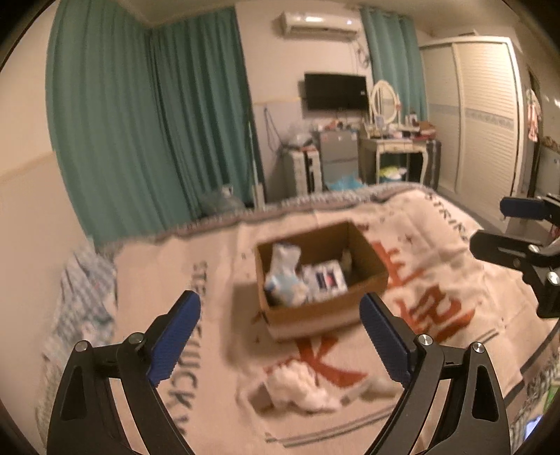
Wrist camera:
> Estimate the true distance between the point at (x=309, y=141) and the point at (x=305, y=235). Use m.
1.63 meters
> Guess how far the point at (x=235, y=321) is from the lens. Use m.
0.42 meters
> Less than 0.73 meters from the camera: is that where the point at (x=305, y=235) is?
Yep
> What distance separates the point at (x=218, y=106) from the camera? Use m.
1.85 meters
